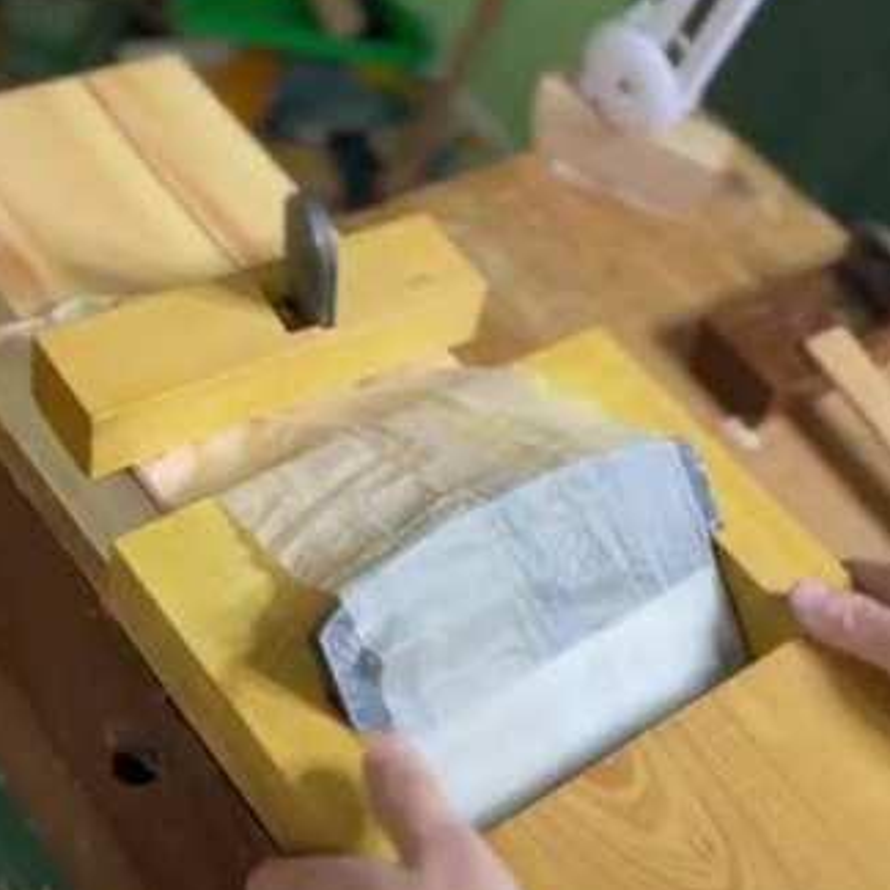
Q: Which of the wooden clamp block located at x=248, y=344 or the wooden tool handle located at x=473, y=39 is the shorter distance from the camera?
A: the wooden clamp block
Q: Looking at this picture, how long is the wooden clamp block located at x=248, y=344? Measure in metres.
A: about 0.21 meters
Q: Please estimate how far the wooden tool handle located at x=473, y=39 lies from the wooden clamp block located at x=248, y=344. Measure in metres.
A: about 1.10 meters
